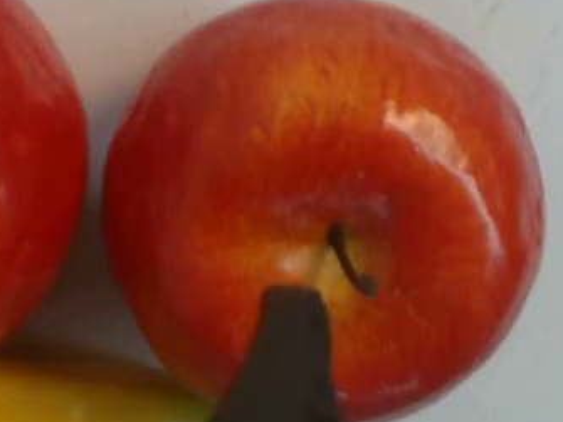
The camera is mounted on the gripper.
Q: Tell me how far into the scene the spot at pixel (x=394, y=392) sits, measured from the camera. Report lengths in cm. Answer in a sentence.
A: It's roughly 17.5 cm from the lens.
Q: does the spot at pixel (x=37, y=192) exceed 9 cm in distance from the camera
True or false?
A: true
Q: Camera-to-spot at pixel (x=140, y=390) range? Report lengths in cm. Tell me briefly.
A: About 21.1 cm from the camera.
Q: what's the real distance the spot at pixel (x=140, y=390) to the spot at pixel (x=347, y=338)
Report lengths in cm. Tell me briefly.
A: Estimated: 5.9 cm.
